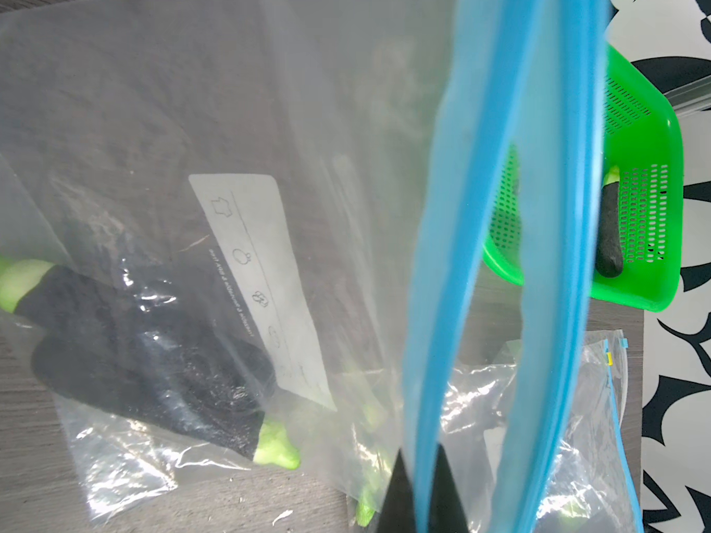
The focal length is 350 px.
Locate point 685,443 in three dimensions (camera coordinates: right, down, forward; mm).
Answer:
(558, 282, 503)

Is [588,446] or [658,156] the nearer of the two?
[588,446]

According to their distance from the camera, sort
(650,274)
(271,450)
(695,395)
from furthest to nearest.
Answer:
(695,395), (650,274), (271,450)

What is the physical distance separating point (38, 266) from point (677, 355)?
2.666 ft

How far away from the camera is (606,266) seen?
43.1 centimetres

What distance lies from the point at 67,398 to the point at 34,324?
0.152 ft

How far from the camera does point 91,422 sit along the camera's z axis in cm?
25.4

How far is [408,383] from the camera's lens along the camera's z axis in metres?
0.092

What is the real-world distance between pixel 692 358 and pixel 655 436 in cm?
15.1

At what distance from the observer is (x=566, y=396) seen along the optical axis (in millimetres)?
78

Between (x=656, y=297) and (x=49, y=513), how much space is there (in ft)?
1.920

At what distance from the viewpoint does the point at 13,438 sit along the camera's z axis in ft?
0.783

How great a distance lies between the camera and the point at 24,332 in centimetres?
24.3

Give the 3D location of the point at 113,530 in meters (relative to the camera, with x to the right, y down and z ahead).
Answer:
(-0.151, 0.159, 0.254)

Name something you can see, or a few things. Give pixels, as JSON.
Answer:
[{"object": "clear zip-top bag", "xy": [176, 103]}]

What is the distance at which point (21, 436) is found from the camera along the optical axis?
0.786 ft

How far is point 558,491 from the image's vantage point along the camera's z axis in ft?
1.057

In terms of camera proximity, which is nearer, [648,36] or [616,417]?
[616,417]
